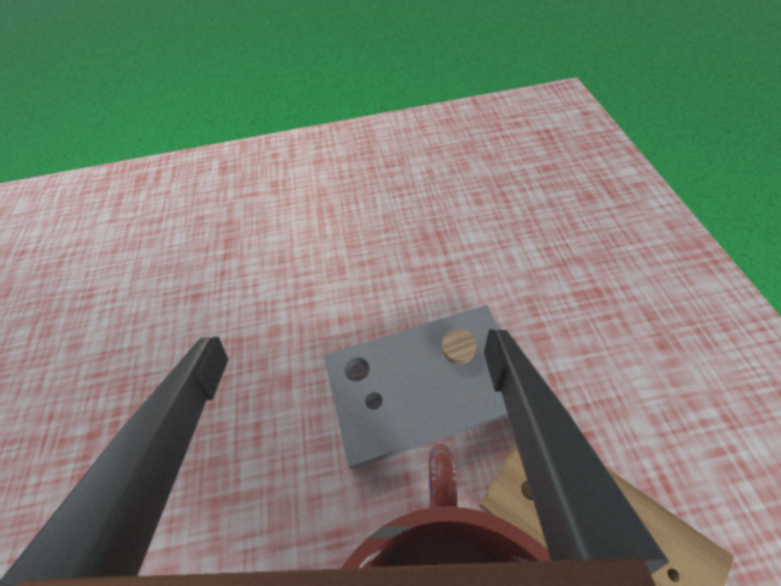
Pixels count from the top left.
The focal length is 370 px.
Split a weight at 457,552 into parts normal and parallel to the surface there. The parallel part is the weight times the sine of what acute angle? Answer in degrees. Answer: 0 degrees.
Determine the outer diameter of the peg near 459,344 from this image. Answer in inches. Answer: 1 inch.
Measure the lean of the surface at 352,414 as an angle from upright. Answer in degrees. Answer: 90 degrees.
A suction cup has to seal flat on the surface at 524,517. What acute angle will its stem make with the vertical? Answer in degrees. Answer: 0 degrees.
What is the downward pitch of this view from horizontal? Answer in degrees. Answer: 58 degrees.
